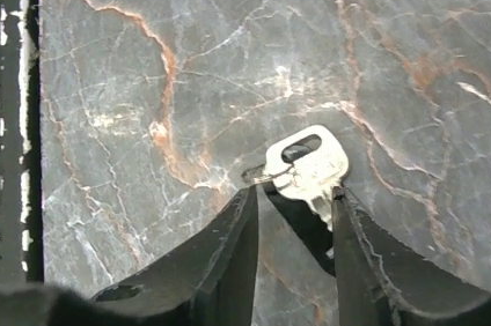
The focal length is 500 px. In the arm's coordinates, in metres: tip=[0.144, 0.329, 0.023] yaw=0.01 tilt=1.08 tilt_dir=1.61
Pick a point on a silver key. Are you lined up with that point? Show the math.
Silver key: at (307, 177)
Going straight down, the gripper lands at: (297, 201)
Offset right in the picture ≈ 0.003 m
Offset up in the picture ≈ 0.008 m
Picture right, in the arm's axes = (cos(yaw), sin(yaw)) = (cos(0.01), sin(0.01)) = (1.000, 0.010)
Picture up, in the arm's axes = (-sin(yaw), cos(yaw)) = (-0.010, 1.000)
Move = offset right · picture right + offset up · picture up = 0.003 · (1.000, 0.010) + 0.008 · (-0.010, 1.000) = (0.003, 0.008) m
New position = tip + move = (0.144, 0.329) + (0.003, 0.008) = (0.147, 0.337) m
Distance to move = √(0.003² + 0.008²) = 0.009 m
Lined up (within 0.02 m)? 0.009 < 0.02, so yes
